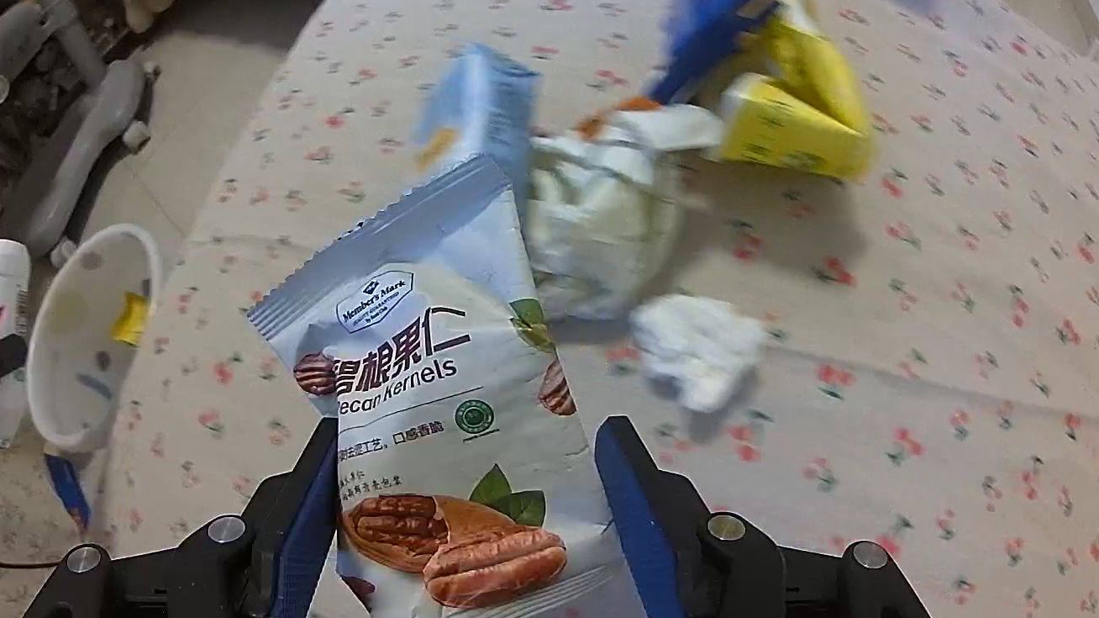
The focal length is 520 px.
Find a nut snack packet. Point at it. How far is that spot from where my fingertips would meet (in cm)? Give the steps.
Where the fingertips would meet: pixel (480, 439), depth ≈ 12.9 cm
Nut snack packet: pixel (412, 333), depth ≈ 11.1 cm
Ahead = object depth - fingertip depth = 11.1 - 12.9 = -1.8 cm
Right of the fingertips ≈ -1.5 cm
Down from the fingertips ≈ -2.9 cm
Straight-line distance = √(ahead² + right² + down²) = √((-1.8)² + (-1.5)² + (-2.9)²) = 3.7 cm
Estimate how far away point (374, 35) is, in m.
0.31
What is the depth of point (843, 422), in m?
0.14
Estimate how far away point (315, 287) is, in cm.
12.4
